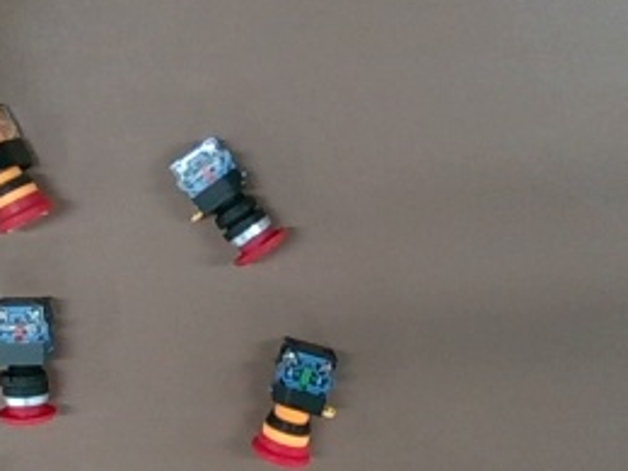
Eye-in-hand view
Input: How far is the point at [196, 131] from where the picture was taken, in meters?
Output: 0.587
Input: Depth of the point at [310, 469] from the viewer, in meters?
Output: 0.629
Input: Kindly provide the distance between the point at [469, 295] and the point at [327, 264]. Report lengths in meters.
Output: 0.094
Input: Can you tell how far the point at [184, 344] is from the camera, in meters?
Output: 0.608
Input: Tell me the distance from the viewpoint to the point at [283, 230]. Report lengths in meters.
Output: 0.586
